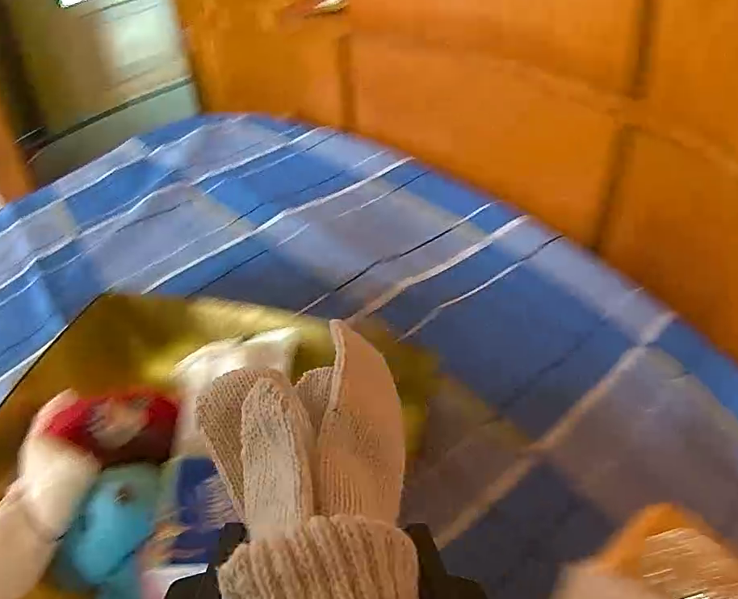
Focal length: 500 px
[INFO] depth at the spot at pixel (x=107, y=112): 115.0 inches
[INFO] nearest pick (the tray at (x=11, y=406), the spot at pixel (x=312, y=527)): the spot at pixel (x=312, y=527)
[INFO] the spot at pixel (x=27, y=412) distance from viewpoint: 11.7 inches
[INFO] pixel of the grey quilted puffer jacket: no grey quilted puffer jacket in this image
